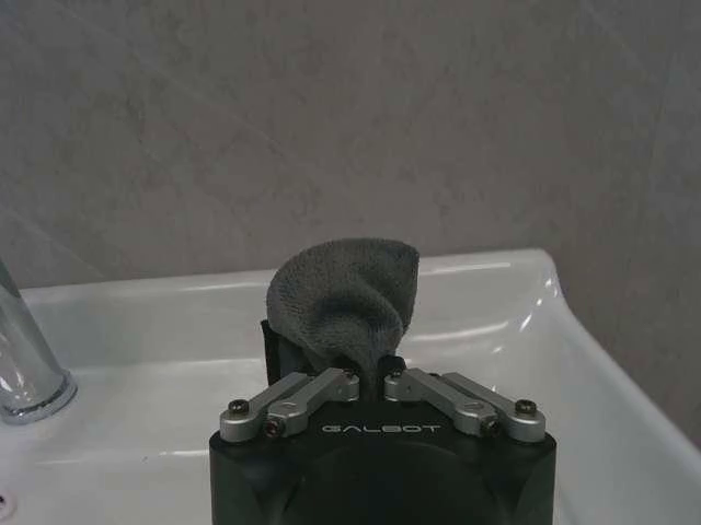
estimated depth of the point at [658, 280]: 347 millimetres
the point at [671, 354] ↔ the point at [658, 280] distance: 86 millimetres
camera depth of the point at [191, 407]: 322 millimetres
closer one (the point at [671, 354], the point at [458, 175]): The point at [458, 175]
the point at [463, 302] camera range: 328 millimetres
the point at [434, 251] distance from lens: 337 millimetres
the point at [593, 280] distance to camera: 347 millimetres
